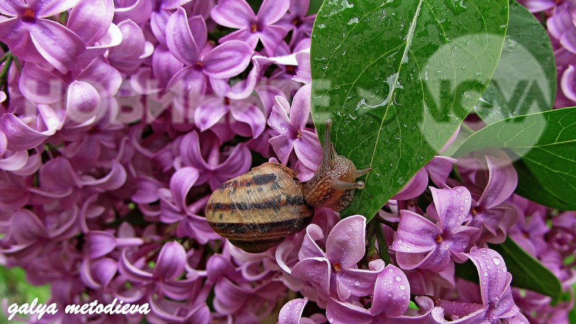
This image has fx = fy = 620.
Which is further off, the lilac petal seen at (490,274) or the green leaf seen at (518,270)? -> The green leaf
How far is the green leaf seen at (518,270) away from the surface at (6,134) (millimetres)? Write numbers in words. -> One hundred forty-six millimetres
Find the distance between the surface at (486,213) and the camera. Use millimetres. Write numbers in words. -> One hundred sixty-three millimetres
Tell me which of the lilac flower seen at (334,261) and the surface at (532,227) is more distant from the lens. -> The surface at (532,227)
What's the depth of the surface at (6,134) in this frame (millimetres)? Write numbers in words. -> One hundred fifty-six millimetres
